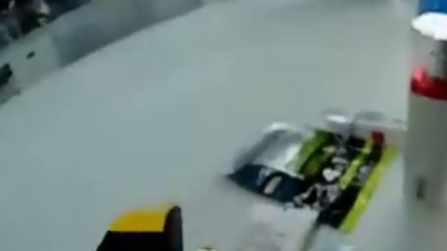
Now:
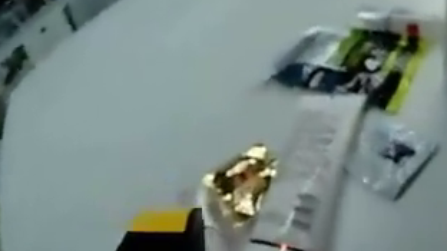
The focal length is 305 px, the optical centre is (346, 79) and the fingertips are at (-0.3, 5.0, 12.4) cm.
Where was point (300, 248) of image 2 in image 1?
out of view
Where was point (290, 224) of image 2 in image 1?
out of view
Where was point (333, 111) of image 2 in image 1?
[282, 225]
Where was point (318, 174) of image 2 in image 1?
out of view
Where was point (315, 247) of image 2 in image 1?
out of view
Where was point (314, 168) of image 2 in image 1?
out of view
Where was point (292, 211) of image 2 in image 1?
out of view
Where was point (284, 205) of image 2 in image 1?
out of view
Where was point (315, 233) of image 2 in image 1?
out of view
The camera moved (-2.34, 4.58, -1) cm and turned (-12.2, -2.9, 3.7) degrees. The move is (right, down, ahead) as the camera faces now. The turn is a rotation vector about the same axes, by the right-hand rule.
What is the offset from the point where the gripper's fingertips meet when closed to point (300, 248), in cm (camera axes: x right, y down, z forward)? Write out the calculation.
In image 1: out of view, so can't triangulate
Estimated depth ≈ 15.7 cm
Right of the camera ≈ -2.7 cm
Down from the camera ≈ 9.9 cm
Offset = (right, down, depth) − fingertips = (-2.7, 9.9, 15.7) − (-0.3, 5.0, 12.4) = (-2.4, 4.9, 3.3) cm
Between the fingers? no
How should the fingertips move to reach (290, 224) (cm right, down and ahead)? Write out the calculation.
In image 1: out of view, so can't triangulate
Estimated depth ≈ 16.9 cm
Right of the camera ≈ -3.4 cm
Down from the camera ≈ 8.8 cm
Offset = (right, down, depth) − fingertips = (-3.4, 8.8, 16.9) − (-0.3, 5.0, 12.4) = (-3.1, 3.8, 4.5) cm
Between the fingers? no
